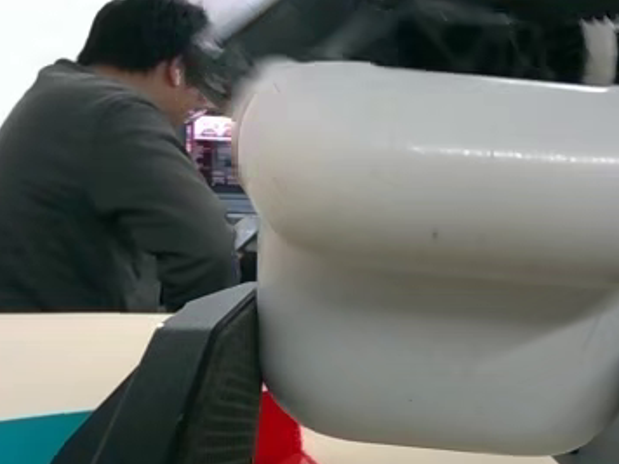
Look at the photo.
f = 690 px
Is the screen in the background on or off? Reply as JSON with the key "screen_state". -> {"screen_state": "on"}
I'd like the distance from the camera to point column 618, row 235. Give it in centimetres. Answer in JSON. -> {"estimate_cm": 7.0}
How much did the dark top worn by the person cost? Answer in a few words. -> Can't tell from the photo
If you measured straight from point column 164, row 157 to the seated person at column 103, row 183 with a ruler, what would you get? Give it in centimetres. Answer in JSON. -> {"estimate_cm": 8.5}
What's the range from the camera to the seated person at column 103, row 183? Give it in centimetres. Answer in JSON. -> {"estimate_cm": 94.1}
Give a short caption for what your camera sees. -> Large white object near a person at a screen
I'd like the distance from the camera to point column 451, row 444. Give it in centimetres. Answer in JSON. -> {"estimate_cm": 8.7}
